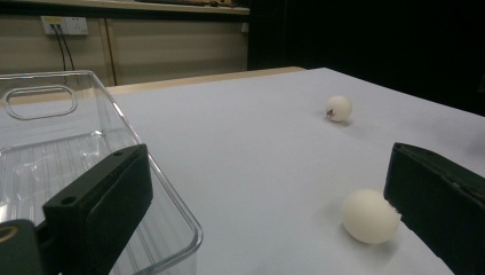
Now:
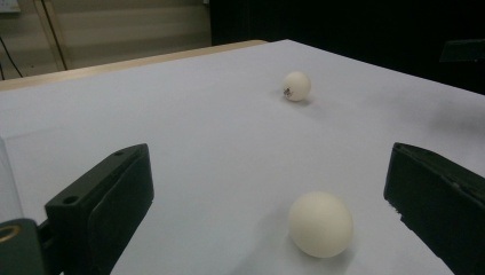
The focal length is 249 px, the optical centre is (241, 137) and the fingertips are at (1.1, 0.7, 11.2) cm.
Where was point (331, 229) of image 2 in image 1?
[379, 219]
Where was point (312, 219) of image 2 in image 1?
[364, 209]
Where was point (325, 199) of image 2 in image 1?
[373, 195]
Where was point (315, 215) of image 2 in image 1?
[366, 206]
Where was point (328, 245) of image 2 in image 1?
[377, 233]
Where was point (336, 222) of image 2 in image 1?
[383, 214]
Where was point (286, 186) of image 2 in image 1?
[334, 189]
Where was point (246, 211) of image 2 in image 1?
[301, 204]
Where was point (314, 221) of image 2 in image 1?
[365, 211]
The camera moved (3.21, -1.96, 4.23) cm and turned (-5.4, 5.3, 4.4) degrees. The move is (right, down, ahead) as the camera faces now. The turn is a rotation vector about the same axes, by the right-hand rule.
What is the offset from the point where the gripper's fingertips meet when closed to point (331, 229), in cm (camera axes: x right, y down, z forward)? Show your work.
In image 1: (379, 219)
Lens distortion: small
Corrected for the turn = (379, 219) rotated by (5.4, -5.3, -4.4) degrees = (352, 182)
Disparity in y = 182 − 229 = -47 px
Pixels from centre = 182 − 137 = 45 px
Depth = (focal length × move down − pixels from centre × move ahead) / disparity = (249 × (-1.96) − 45 × 4.23) / (-47) = (-488.04 − 190.35) / (-47) = -678.39 / (-47) = 14.4 cm
Right of the camera = (x − centre x) × depth / focal length = (331 − 241) × 14.4 / 249 = 5.2 cm
Down from the camera = (y − centre y) × depth / focal length = (229 − 137) × 14.4 / 249 = 5.3 cm
From the fingertips = (right, down, depth) − fingertips = (5.2, 5.3, 14.4) − (1.1, 0.7, 11.2) = (4.1, 4.6, 3.2) cm
Is that point where the fingertips would close? no
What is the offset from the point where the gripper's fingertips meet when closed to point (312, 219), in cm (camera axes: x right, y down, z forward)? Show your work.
In image 1: (364, 209)
Lens distortion: small
Corrected for the turn = (364, 209) rotated by (5.4, -5.3, -4.4) degrees = (338, 174)
Disparity in y = 174 − 219 = -45 px
Pixels from centre = 174 − 137 = 37 px
Depth = (focal length × move down − pixels from centre × move ahead) / disparity = (249 × (-1.96) − 37 × 4.23) / (-45) = (-488.04 − 156.51) / (-45) = -644.55 / (-45) = 14.3 cm
Right of the camera = (x − centre x) × depth / focal length = (312 − 241) × 14.3 / 249 = 4.1 cm
Down from the camera = (y − centre y) × depth / focal length = (219 − 137) × 14.3 / 249 = 4.7 cm
From the fingertips = (right, down, depth) − fingertips = (4.1, 4.7, 14.3) − (1.1, 0.7, 11.2) = (3.0, 4.0, 3.1) cm
Is that point where the fingertips would close? no
